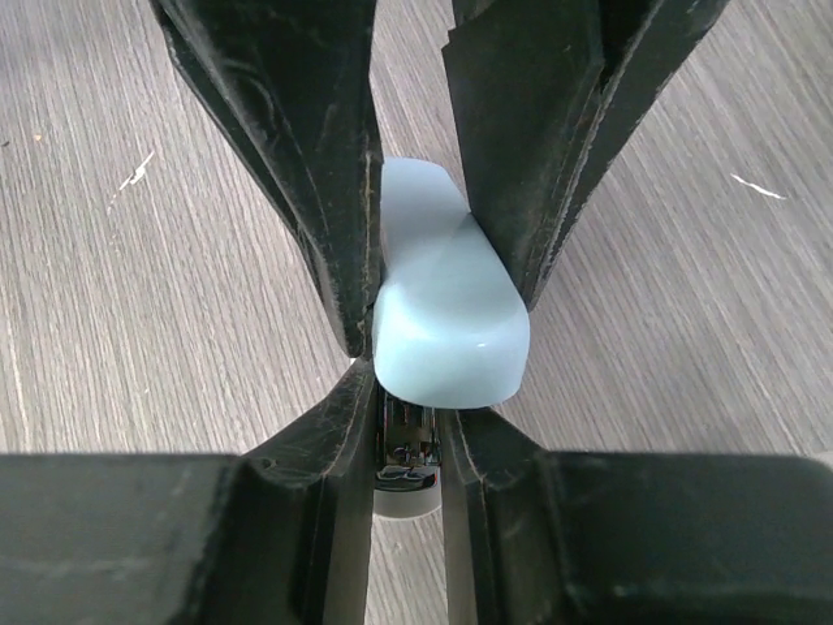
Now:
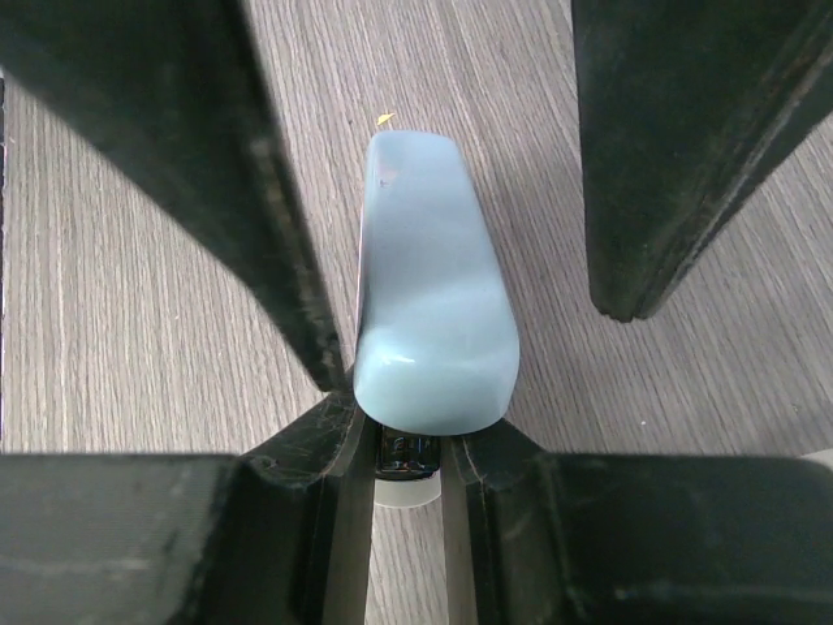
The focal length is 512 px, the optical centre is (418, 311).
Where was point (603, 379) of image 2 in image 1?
[550, 416]
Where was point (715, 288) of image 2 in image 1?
[636, 328]
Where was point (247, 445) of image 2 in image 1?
hidden
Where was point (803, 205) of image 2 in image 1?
[701, 250]
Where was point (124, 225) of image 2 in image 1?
[79, 301]
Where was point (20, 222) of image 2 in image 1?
out of view
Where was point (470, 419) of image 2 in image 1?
moved
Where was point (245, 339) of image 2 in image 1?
[219, 407]
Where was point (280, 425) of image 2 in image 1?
hidden
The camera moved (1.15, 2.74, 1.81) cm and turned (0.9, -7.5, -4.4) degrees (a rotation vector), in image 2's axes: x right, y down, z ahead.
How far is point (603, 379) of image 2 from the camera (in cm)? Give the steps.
Same point in image 1: (550, 416)
Lens distortion: small
Without the rotation = (550, 416) rotated by (-0.9, 7.5, 4.4) degrees = (616, 442)
Parallax in y = 442 - 379 = 63 px
Pixels from centre = 442 - 311 = 131 px
Depth = (focal length * move down - pixels from centre * move ahead) / parallax = (512 * 2.74 - 131 * 1.81) / 63 = (1402.88 - 237.11) / 63 = 1165.77 / 63 = 18.5 cm
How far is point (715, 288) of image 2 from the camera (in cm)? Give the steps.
Same point in image 1: (636, 328)
Lens distortion: small
Without the rotation = (636, 328) rotated by (-0.9, 7.5, 4.4) degrees = (718, 358)
Parallax in y = 358 - 288 = 70 px
Pixels from centre = 358 - 311 = 47 px
Depth = (focal length * move down - pixels from centre * move ahead) / parallax = (512 * 2.74 - 47 * 1.81) / 70 = (1402.88 - 85.07) / 70 = 1317.81 / 70 = 18.8 cm
